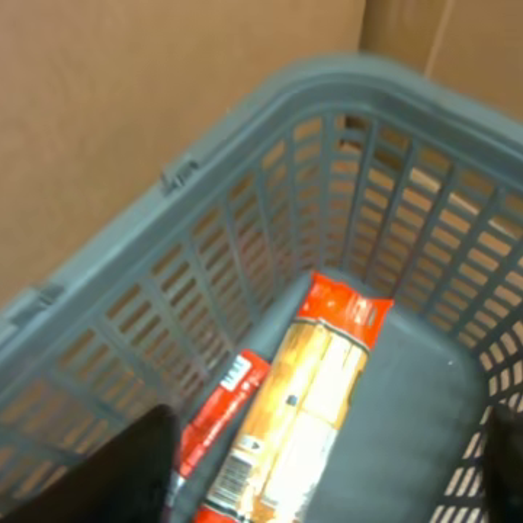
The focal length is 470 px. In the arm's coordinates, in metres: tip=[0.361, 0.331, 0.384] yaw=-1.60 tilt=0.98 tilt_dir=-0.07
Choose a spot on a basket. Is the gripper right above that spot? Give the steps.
Basket: pixel (363, 180)
Where the gripper would land: (287, 508)
Error right in the picture ≈ 0.051 m
Error up in the picture ≈ 0.243 m
Picture right, in the arm's axes = (cos(yaw), sin(yaw)) = (cos(-1.60), sin(-1.60)) = (-0.029, -1.000)
Picture up, in the arm's axes = (-sin(yaw), cos(yaw)) = (1.000, -0.029)
Move = error right × picture right + error up × picture up = 0.051 × (-0.029, -1.000) + 0.243 × (1.000, -0.029) = (0.242, -0.058) m
New position = tip + move = (0.361, 0.331) + (0.242, -0.058) = (0.603, 0.273) m
Distance to move = √(0.242² + (-0.058)²) = 0.249 m
Lined up (within 0.02 m)? 0.249 ≥ 0.02, so no
